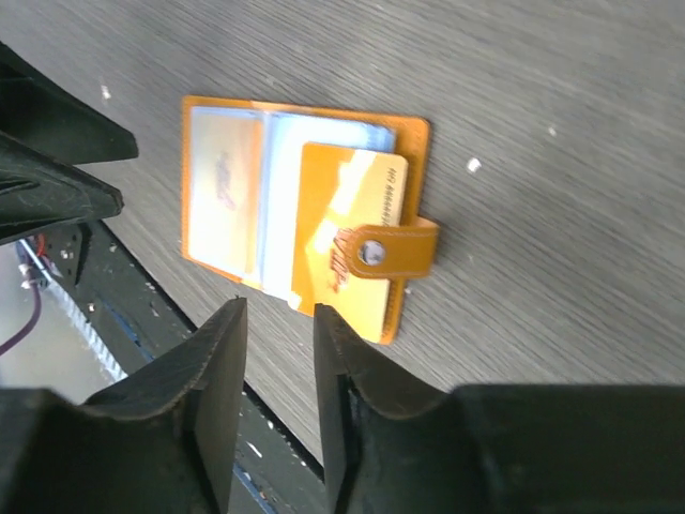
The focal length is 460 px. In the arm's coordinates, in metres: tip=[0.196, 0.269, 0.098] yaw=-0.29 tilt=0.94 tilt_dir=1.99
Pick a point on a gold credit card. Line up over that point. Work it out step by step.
Gold credit card: at (353, 179)
Where the gripper would land: (354, 283)
Gap right in the picture ≈ -0.019 m
Gap up in the picture ≈ 0.038 m
Picture right, in the arm's axes = (cos(yaw), sin(yaw)) = (cos(-0.29), sin(-0.29)) = (0.958, -0.286)
Picture up, in the arm's axes = (-sin(yaw), cos(yaw)) = (0.286, 0.958)
Move = gap right × picture right + gap up × picture up = -0.019 × (0.958, -0.286) + 0.038 × (0.286, 0.958) = (-0.007, 0.042) m
New position = tip + move = (0.196, 0.269) + (-0.007, 0.042) = (0.189, 0.311) m
Distance to move = √((-0.007)² + 0.042²) = 0.043 m
Lined up already (within 0.02 m)? 0.043 ≥ 0.02, so no
